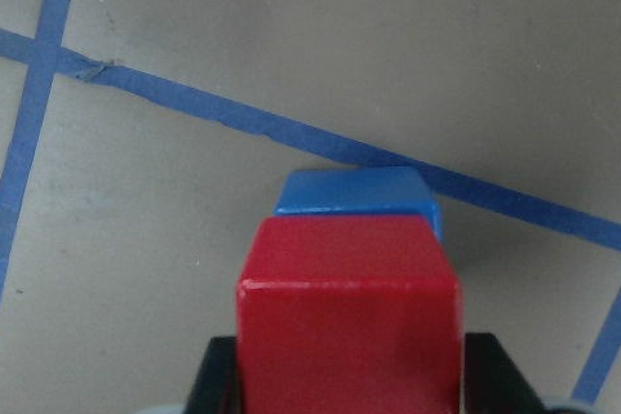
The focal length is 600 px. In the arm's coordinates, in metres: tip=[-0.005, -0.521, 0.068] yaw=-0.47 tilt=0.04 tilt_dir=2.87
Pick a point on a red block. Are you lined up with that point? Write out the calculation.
Red block: pixel (350, 298)
Where the gripper would land: (350, 365)
Gap right in the picture ≈ -0.001 m
Gap up in the picture ≈ 0.028 m
Picture right, in the arm's axes = (cos(yaw), sin(yaw)) = (cos(-0.47), sin(-0.47)) = (0.892, -0.453)
Picture up, in the arm's axes = (-sin(yaw), cos(yaw)) = (0.453, 0.892)
Move = gap right * picture right + gap up * picture up = -0.001 * (0.892, -0.453) + 0.028 * (0.453, 0.892) = (0.012, 0.025) m
Goal = tip + move = (-0.005, -0.521) + (0.012, 0.025) = (0.007, -0.496) m
Length of the move = sqrt(0.012^2 + 0.025^2) = 0.028 m
Lined up (within 0.02 m)? 0.028 >= 0.02, so no
